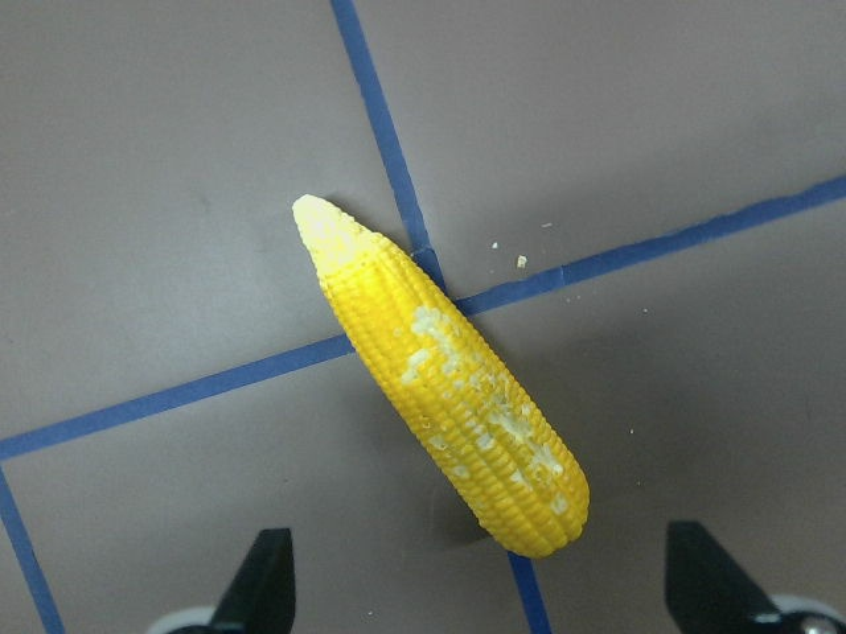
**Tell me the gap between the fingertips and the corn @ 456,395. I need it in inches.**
Roughly 4 in.

